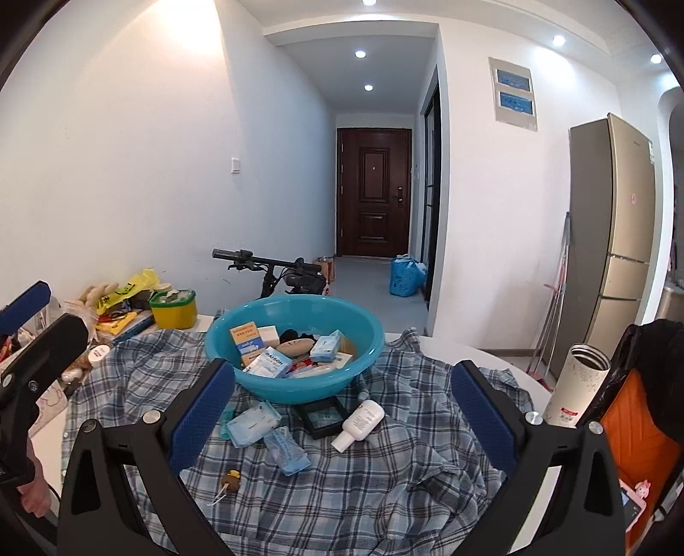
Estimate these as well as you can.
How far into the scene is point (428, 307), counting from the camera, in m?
approximately 2.574m
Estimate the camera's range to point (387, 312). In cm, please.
approximately 251.3cm
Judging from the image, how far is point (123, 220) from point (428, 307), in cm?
approximately 256.2cm
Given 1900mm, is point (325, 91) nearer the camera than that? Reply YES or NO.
NO
